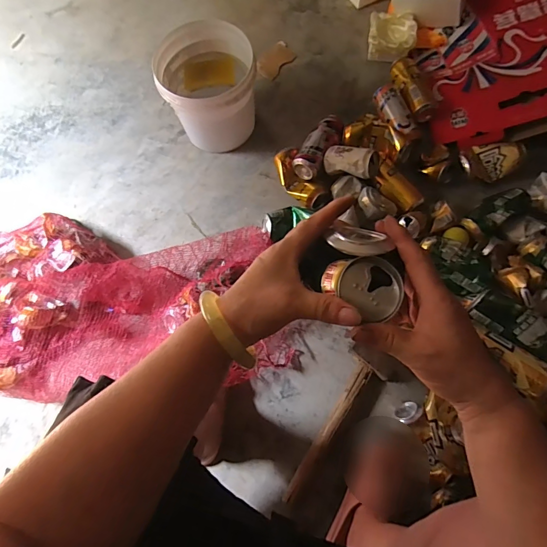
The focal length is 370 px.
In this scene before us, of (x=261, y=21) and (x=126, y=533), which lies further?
(x=261, y=21)

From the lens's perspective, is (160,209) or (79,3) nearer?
(160,209)

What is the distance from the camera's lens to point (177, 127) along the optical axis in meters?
1.04

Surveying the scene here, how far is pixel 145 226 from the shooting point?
0.94 m

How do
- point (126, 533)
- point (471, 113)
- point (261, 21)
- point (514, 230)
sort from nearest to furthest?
point (126, 533) → point (514, 230) → point (471, 113) → point (261, 21)

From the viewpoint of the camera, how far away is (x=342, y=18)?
1.13 metres

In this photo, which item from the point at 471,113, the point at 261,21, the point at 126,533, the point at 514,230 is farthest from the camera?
the point at 261,21

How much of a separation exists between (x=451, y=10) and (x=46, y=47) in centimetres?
121.4

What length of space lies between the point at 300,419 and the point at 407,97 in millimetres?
821

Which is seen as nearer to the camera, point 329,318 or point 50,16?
point 329,318

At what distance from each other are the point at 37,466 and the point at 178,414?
3.81 inches

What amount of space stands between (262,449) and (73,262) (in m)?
0.56

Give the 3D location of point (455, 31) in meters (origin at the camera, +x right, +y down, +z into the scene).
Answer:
(0.503, -0.670, 1.033)

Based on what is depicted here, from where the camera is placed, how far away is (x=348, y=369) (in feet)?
2.60

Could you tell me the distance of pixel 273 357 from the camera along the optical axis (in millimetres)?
807

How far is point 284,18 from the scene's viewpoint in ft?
3.77

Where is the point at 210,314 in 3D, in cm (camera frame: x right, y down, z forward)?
(-5.0, 3.2, 29.7)

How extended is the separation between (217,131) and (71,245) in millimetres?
428

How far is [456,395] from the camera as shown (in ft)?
0.88

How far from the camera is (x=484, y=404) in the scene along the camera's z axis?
0.26 m

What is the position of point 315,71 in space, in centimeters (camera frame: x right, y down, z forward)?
(12.3, -59.5, 109.8)

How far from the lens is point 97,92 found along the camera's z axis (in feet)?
3.60

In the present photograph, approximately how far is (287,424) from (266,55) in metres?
1.00
